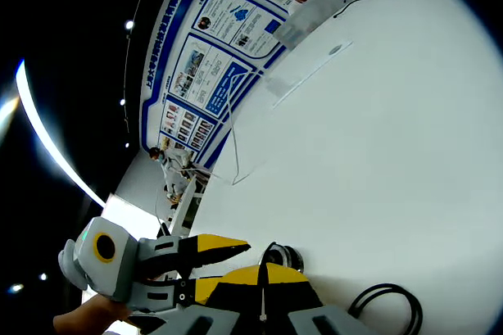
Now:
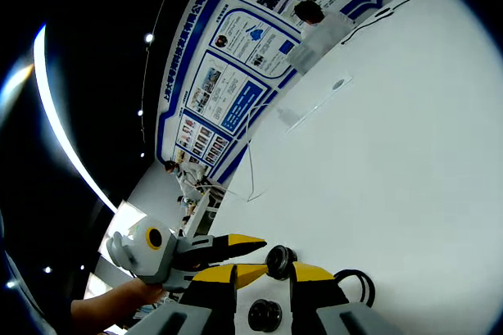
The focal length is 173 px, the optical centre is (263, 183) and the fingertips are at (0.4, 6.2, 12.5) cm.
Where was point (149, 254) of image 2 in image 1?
[101, 268]
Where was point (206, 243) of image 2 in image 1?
[170, 248]
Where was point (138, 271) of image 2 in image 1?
[96, 289]
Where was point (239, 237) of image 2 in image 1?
[212, 240]
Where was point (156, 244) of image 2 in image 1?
[107, 255]
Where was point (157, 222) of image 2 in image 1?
[110, 225]
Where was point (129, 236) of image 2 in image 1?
[80, 247]
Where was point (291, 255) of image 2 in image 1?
[295, 255]
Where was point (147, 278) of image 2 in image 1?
[106, 296]
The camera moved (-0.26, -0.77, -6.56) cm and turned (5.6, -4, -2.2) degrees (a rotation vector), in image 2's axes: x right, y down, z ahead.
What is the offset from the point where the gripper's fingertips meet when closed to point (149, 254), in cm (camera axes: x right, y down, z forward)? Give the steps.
Match in image 1: (101, 268)
Lens distortion: too large to triangulate
Depth ≈ 15.5 cm
Right of the camera ≈ -13.1 cm
Down from the camera ≈ 8.1 cm
From the fingertips = (right, down, depth) − fingertips = (-13.1, 8.1, 15.5) − (0.4, 6.2, 12.5) = (-13.5, 1.9, 3.0) cm
If I closed now, would that point be between the fingertips? no
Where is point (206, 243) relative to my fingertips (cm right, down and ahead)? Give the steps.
Match in image 1: (170, 248)
Lens distortion: too large to triangulate
Depth ≈ 21.3 cm
Right of the camera ≈ -7.7 cm
Down from the camera ≈ 8.1 cm
From the fingertips = (right, down, depth) − fingertips = (-7.7, 8.1, 21.3) − (0.4, 6.2, 12.5) = (-8.1, 1.9, 8.8) cm
If I closed now, would that point be between the fingertips? no
